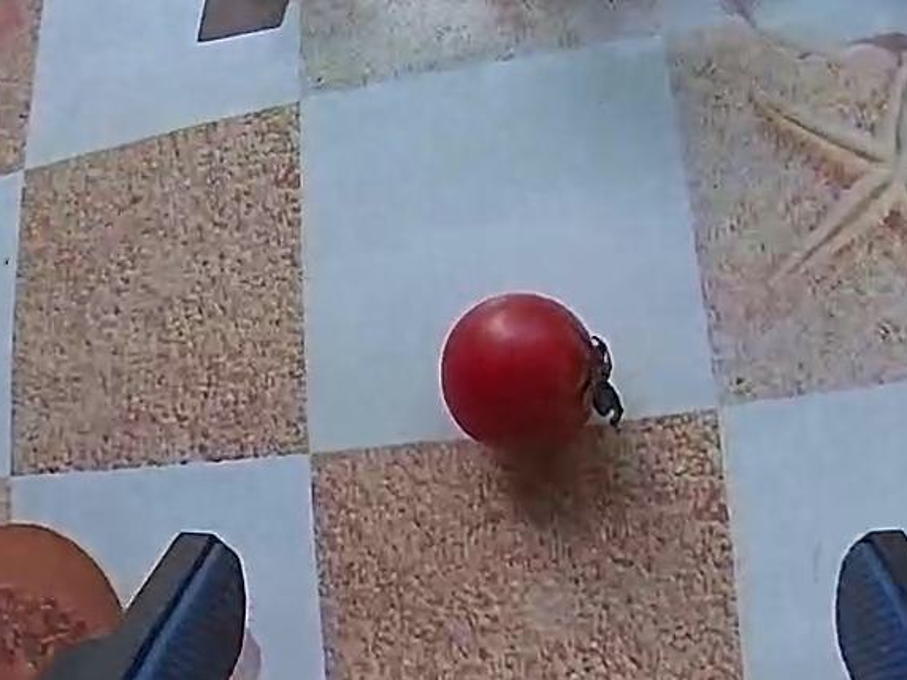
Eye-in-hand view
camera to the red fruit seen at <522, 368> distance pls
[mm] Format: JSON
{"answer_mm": 132}
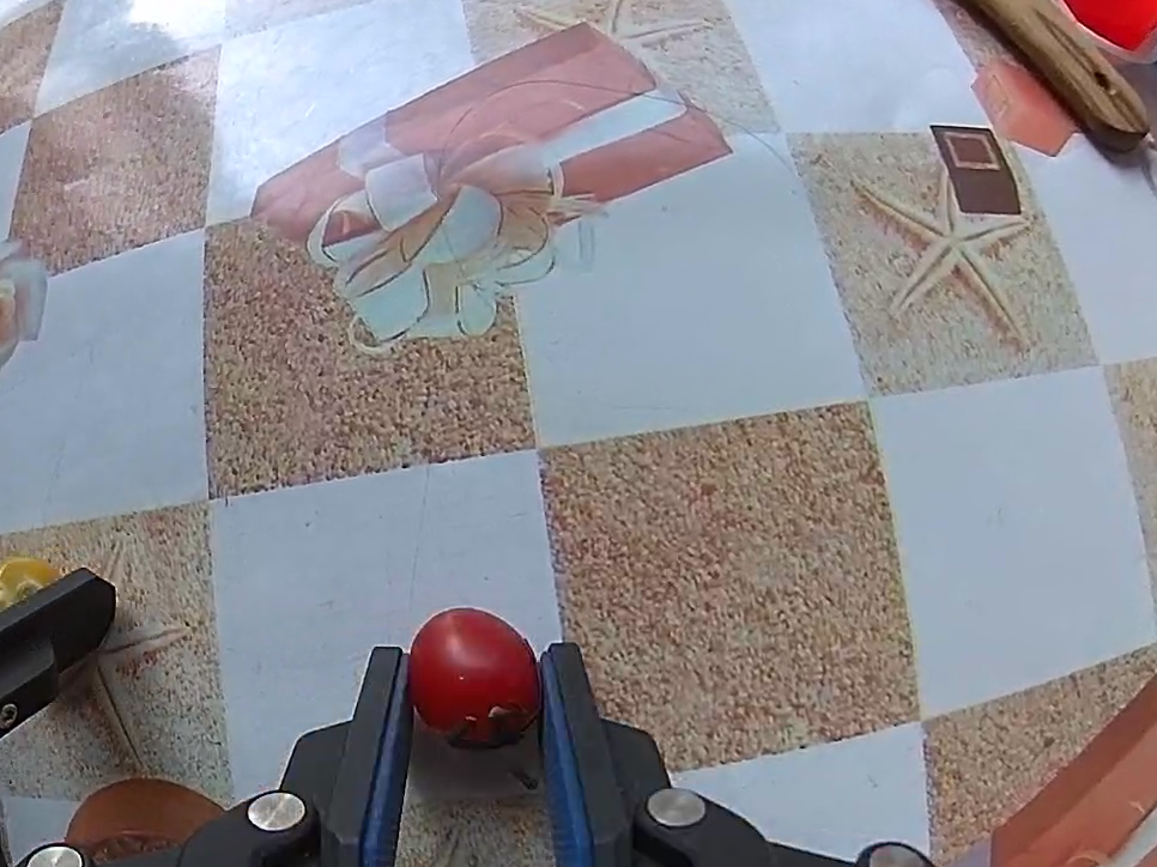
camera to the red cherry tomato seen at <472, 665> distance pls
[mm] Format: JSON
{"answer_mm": 111}
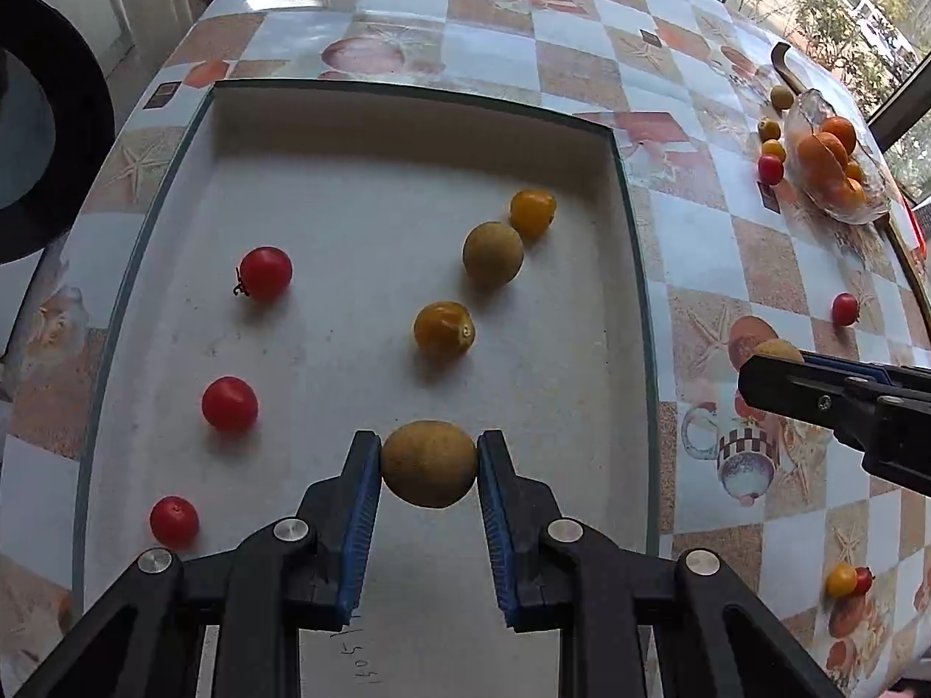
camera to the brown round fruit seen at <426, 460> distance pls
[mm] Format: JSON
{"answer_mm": 106}
